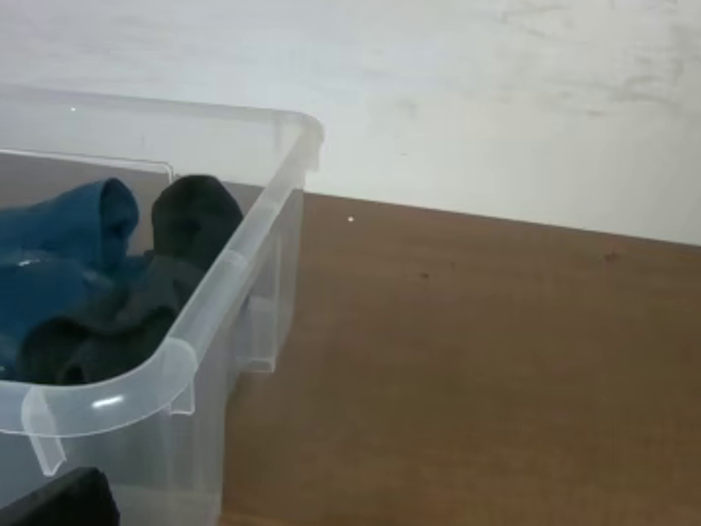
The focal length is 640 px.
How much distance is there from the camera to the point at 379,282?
0.502 metres

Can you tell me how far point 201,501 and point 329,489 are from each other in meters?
0.078

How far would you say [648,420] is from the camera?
36.8cm

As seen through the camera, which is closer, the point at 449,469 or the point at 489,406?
the point at 449,469

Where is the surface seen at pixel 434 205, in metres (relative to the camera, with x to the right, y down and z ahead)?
(0.085, -0.057, 0.631)

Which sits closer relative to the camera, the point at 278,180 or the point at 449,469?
the point at 278,180

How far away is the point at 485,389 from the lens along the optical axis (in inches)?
15.37

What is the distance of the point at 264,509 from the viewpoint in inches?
12.10

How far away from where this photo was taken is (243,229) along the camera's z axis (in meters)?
0.257

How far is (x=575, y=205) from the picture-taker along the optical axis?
596 millimetres

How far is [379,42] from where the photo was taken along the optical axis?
57.2 cm

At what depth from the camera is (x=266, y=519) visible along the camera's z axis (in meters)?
0.303

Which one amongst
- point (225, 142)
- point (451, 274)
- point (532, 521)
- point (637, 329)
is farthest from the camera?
point (451, 274)

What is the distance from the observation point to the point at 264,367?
40.1 centimetres

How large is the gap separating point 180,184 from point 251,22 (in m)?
0.303

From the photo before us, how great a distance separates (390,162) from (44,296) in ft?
1.183

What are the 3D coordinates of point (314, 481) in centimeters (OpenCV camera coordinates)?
(-1.7, 11.0, 32.4)

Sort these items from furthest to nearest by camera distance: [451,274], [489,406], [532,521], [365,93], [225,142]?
1. [365,93]
2. [451,274]
3. [225,142]
4. [489,406]
5. [532,521]

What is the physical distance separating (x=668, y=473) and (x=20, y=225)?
1.285 ft

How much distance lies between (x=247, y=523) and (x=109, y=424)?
15.4 cm

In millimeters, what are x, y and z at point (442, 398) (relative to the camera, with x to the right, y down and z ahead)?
(56, 82, 382)

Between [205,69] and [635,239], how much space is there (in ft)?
1.444
